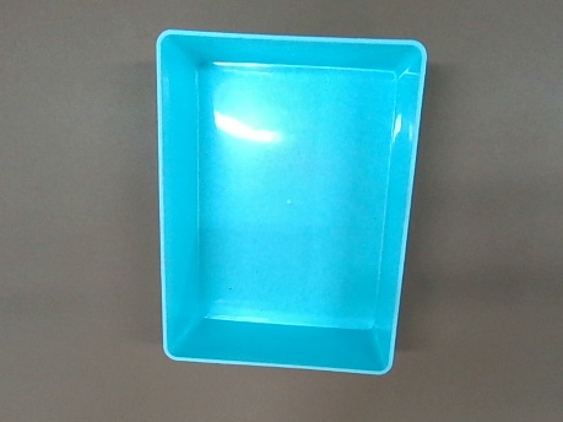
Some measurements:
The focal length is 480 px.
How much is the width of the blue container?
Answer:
24.5 centimeters
